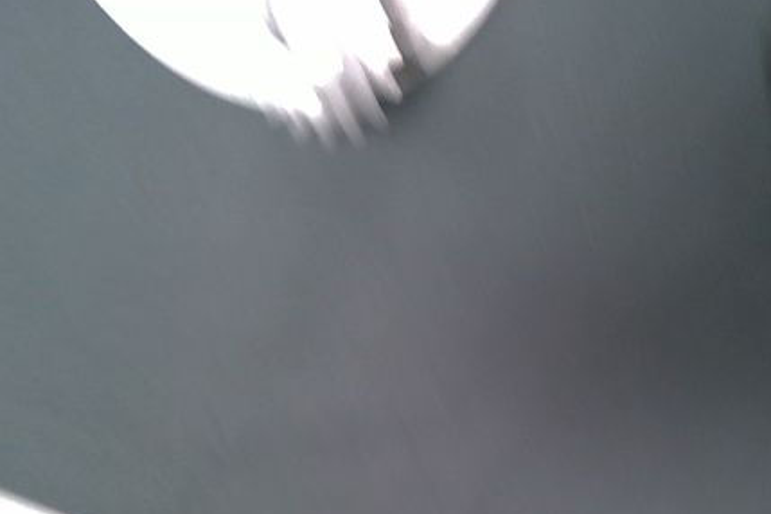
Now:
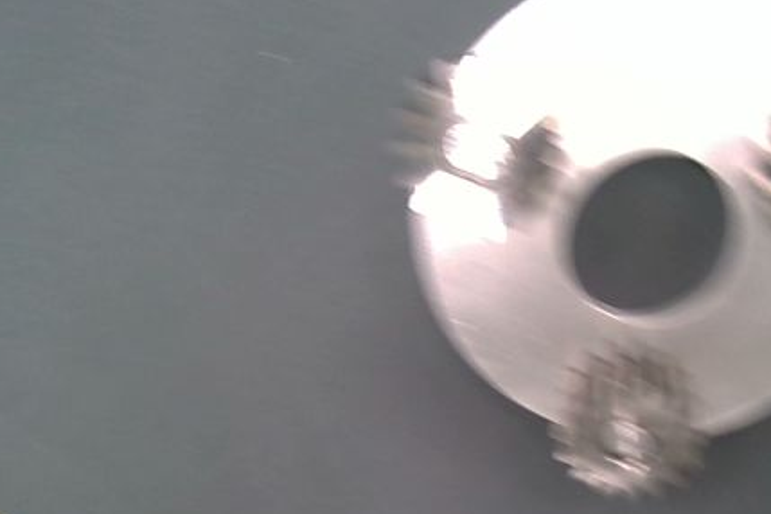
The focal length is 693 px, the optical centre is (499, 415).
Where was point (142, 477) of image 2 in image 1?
out of view
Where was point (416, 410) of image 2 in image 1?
[159, 153]
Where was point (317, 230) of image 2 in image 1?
out of view
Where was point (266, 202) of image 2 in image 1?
out of view
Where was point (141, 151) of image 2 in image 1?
out of view
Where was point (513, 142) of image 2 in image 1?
out of view
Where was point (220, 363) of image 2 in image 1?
out of view
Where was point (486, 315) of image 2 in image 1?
out of view
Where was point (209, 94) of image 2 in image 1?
out of view
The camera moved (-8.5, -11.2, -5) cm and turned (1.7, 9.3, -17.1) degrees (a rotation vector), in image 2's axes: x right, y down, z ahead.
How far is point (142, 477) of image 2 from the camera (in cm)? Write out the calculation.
Same point in image 1: out of view, so can't triangulate
Depth ≈ 28.7 cm
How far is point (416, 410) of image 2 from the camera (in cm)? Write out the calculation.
Same point in image 1: (159, 153)
Lens distortion: small
Without the rotation = (159, 153) rotated by (-1.7, -9.3, 17.1) degrees = (114, 42)
Parallax in y = 42 − 410 = -368 px
Pixels from centre = 42 − 415 = -373 px
Depth = (focal length × move down − pixels from centre × move ahead) ÷ parallax = (693 × (-11.2) − (-373) × (-5)) ÷ (-368) = (-7761.6 − 1865) ÷ (-368) = -9626.6 ÷ (-368) = 26.2 cm
